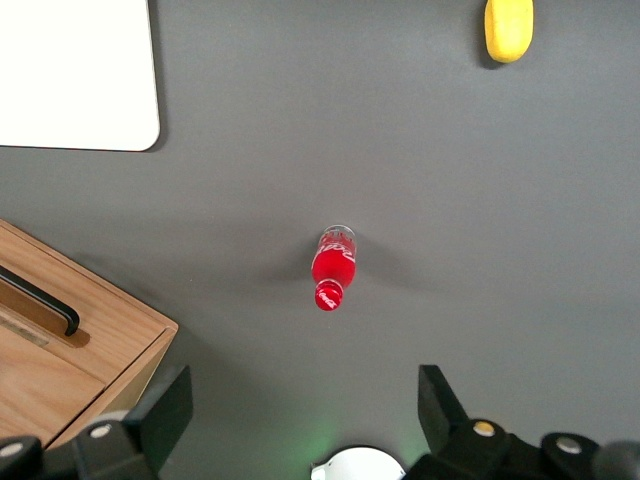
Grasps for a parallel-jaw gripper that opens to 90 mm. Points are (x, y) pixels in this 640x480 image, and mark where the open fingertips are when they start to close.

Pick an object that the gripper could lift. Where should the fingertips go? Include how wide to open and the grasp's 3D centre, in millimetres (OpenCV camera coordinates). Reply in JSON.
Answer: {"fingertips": [[298, 270], [363, 296]], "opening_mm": 75, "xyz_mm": [7, 46, 412]}

